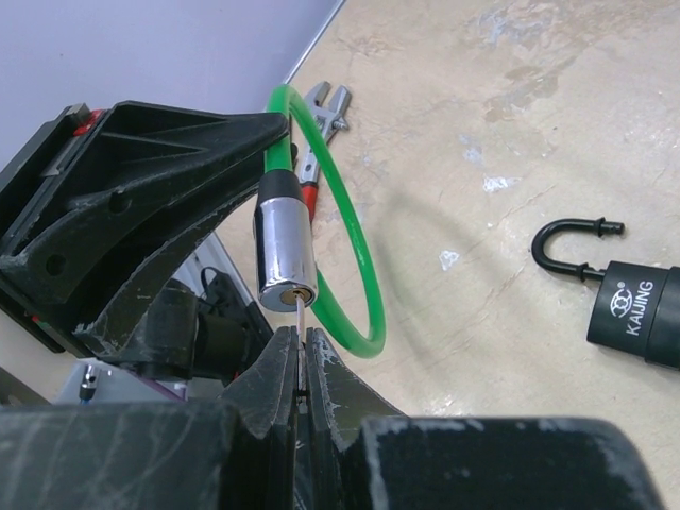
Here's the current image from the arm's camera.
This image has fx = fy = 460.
<question>Now determine: the spot at column 270, row 354 or the spot at column 299, row 298, which is farther from the camera?</question>
<answer>spot at column 299, row 298</answer>
<question>Based on this photo, what's the distance between the spot at column 357, row 176 and the spot at column 270, row 354? (Unit: centimeters)</question>
<answer>37</answer>
<question>distance from camera to the spot at column 75, row 129? (Unit: centimeters)</question>
<answer>20</answer>
<question>What's the range from the camera to the spot at column 389, row 140? (Unit: centimeters)</question>
<answer>46</answer>
